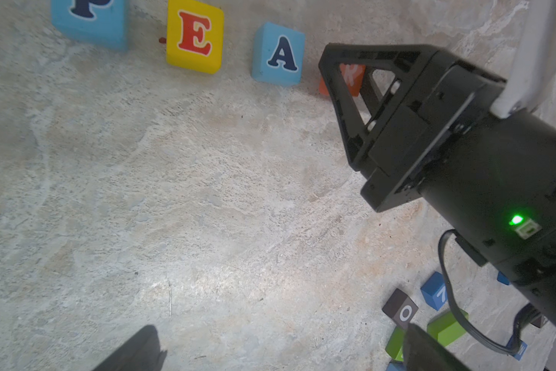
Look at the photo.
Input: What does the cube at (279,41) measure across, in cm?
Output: The real width of the cube at (279,41) is roughly 3.2 cm.
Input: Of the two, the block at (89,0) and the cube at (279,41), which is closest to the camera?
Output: In this photo, of the block at (89,0) and the cube at (279,41), the one closer to the camera is the block.
